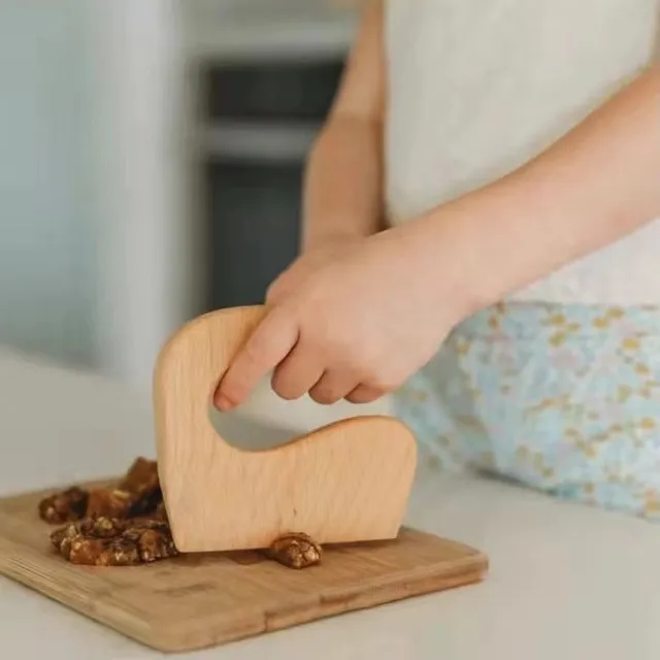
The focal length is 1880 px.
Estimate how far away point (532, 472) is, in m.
1.119
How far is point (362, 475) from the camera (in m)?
0.937
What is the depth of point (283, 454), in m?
0.918
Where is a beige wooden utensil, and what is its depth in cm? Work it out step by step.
Location: (267, 480)
Opposite edges: (154, 401), (399, 527)
Span in the image = √((399 - 154)² + (527 - 401)²) = 276 px
Actual span ≈ 13.4 cm
Distance = focal length × actual span / span in the image = 1880 × 13.4 / 276 = 91.3 cm
